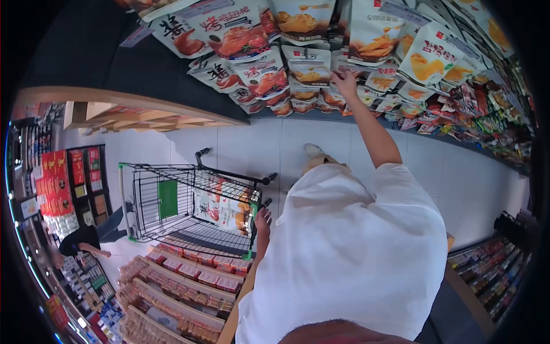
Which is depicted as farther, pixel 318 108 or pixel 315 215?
pixel 318 108

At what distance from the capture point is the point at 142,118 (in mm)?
745

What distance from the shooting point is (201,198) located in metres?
1.189

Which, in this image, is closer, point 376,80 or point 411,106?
point 376,80

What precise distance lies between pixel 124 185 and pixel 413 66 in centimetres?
246.8

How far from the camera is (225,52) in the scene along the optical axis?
0.388 meters

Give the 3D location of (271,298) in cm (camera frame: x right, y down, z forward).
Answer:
(-0.5, 18.6, 22.5)

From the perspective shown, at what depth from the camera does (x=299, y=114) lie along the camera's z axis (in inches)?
50.87

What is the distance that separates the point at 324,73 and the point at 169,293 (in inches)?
64.80

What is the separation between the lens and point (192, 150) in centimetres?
158.6

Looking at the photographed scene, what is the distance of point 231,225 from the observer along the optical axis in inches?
42.75

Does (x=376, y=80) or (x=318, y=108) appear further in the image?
(x=318, y=108)

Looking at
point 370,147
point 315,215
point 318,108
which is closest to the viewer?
point 315,215

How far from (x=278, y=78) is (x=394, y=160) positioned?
510mm

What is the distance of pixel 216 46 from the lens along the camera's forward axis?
0.366m

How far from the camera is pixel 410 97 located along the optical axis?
594 mm

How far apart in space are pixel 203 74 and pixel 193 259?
161.0cm

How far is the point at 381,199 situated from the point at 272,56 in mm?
562

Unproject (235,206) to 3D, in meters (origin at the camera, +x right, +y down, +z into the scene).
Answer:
(-0.244, 0.183, 1.063)

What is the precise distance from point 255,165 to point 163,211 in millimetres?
849

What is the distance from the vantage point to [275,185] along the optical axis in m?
1.520

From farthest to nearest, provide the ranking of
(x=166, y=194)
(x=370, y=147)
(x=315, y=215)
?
(x=166, y=194) → (x=370, y=147) → (x=315, y=215)

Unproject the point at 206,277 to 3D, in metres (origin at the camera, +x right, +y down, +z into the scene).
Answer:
(-0.578, 0.850, 1.238)
